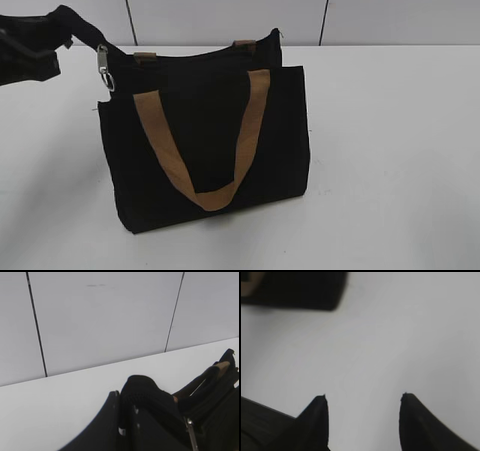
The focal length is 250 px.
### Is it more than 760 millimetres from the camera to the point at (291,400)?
No.

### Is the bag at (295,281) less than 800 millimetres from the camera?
Yes.

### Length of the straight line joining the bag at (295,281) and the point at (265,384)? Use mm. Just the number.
149

